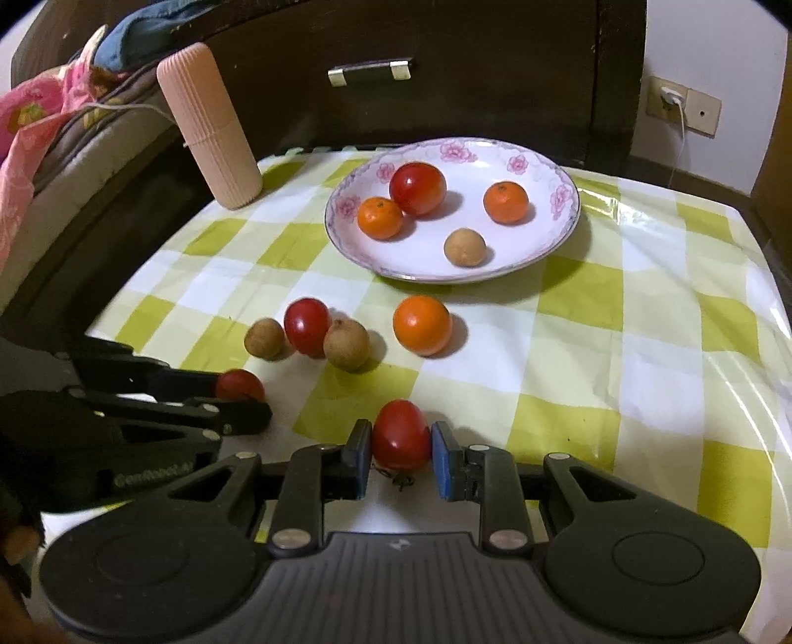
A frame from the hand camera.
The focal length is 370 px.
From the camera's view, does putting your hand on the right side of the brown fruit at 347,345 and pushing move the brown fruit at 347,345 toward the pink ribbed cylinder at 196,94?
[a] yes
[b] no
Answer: [a] yes
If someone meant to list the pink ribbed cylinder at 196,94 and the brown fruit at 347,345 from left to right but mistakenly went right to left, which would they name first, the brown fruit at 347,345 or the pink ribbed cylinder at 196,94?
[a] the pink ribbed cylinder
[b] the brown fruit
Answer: [b] the brown fruit
